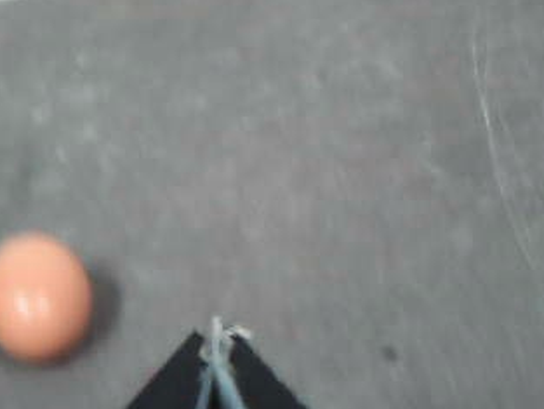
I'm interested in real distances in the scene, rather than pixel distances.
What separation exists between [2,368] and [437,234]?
19.2 cm

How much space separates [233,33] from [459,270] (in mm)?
301

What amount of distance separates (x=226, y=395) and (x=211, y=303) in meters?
0.23

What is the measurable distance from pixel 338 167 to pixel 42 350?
6.90 inches

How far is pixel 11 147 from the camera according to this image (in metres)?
0.47

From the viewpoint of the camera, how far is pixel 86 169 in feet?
1.43

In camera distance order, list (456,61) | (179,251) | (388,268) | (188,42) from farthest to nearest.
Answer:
(188,42)
(456,61)
(179,251)
(388,268)

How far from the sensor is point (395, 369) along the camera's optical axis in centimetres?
28.7

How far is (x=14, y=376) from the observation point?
12.23 inches

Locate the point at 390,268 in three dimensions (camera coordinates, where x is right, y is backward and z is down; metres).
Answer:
(0.049, -0.331, 0.027)

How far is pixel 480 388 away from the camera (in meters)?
0.27

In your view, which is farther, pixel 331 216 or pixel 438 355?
pixel 331 216

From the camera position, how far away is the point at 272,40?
21.48 inches

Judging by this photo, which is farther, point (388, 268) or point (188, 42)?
point (188, 42)

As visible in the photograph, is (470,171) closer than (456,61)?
Yes

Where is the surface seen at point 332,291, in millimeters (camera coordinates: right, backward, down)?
(25, -325, 36)

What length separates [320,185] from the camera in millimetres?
391

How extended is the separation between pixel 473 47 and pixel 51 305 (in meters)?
0.31

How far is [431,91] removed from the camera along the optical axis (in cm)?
45.1

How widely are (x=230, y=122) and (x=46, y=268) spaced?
18.0 centimetres

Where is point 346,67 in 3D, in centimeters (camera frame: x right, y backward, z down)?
(4.7, -49.4, -8.6)

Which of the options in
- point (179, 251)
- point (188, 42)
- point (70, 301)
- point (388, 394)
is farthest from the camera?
point (188, 42)

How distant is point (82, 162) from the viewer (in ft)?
1.46
